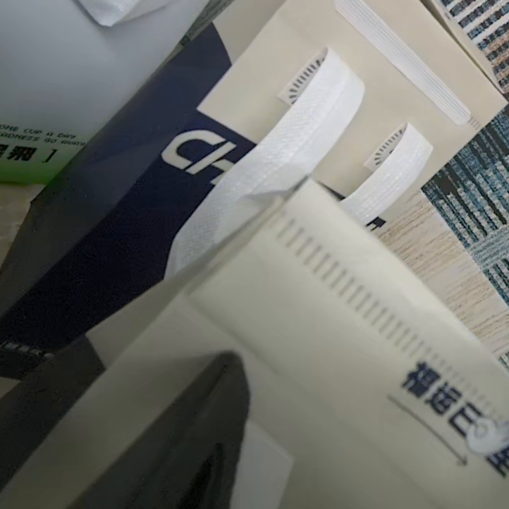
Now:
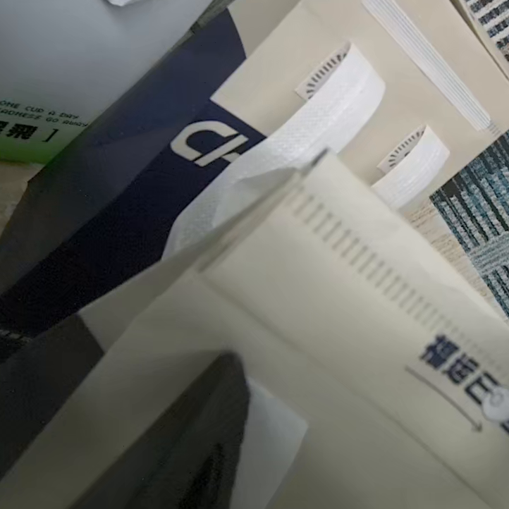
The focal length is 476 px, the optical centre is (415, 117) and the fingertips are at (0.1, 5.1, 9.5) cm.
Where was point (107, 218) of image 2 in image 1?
[105, 230]
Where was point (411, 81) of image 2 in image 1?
[389, 81]
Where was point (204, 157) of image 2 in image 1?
[194, 165]
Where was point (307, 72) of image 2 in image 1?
[288, 79]
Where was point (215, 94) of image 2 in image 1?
[201, 104]
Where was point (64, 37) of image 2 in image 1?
[56, 59]
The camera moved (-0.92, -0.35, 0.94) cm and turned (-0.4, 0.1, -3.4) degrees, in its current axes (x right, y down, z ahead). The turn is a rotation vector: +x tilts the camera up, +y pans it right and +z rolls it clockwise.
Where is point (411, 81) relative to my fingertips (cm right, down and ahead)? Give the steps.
In image 1: (389, 81)
Lens distortion: small
Corrected for the turn = (389, 81) rotated by (0.4, -0.1, 3.4) degrees = (390, 76)
Shift in x = 390 - 411 = -21 px
Pixels from centre = 390 - 415 = -25 px
Depth = (focal length * move right - pixels from centre * move ahead) / shift = (476 * (-0.92) - (-25) * 0.94) / (-21) = (-437.92 - (-23.5)) / (-21) = -414.42 / (-21) = 19.7 cm
Right of the camera = (x - centre x) * depth / focal length = (411 - 415) * 19.7 / 476 = -0.2 cm
Down from the camera = (y - centre y) * depth / focal length = (81 - 117) * 19.7 / 476 = -1.5 cm
From the fingertips = (right, down, depth) - fingertips = (-0.2, -1.5, 19.7) - (0.1, 5.1, 9.5) = (-0.3, -6.6, 10.2) cm
Between the fingers? no
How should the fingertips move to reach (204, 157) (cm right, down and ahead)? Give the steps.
In image 1: (194, 165)
Lens distortion: small, but non-square pixels can throw off triangulation
Depth: about 19.1 cm
Right of the camera = (x - centre x) * depth / focal length = (204 - 415) * 19.1 / 476 = -8.5 cm
Down from the camera = (y - centre y) * depth / focal length = (157 - 117) * 19.1 / 476 = 1.6 cm
From the fingertips = (right, down, depth) - fingertips = (-8.5, 1.6, 19.1) - (0.1, 5.1, 9.5) = (-8.6, -3.5, 9.6) cm
Between the fingers? no
